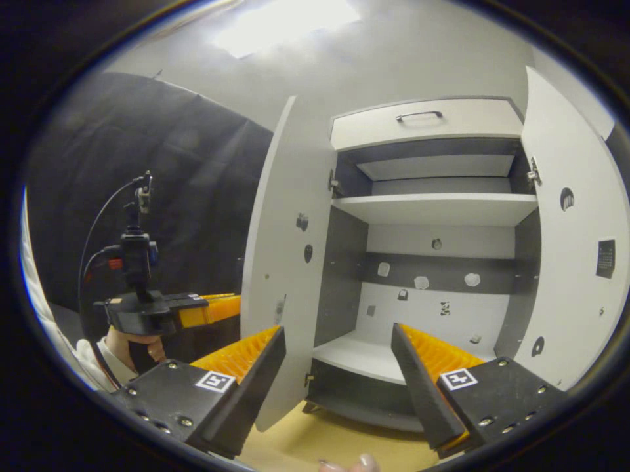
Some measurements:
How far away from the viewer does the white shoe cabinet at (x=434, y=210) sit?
41.2 centimetres.
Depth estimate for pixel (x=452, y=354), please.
7.9 centimetres.
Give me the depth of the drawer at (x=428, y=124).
36.9 centimetres.
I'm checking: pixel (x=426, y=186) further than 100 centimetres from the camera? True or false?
False.
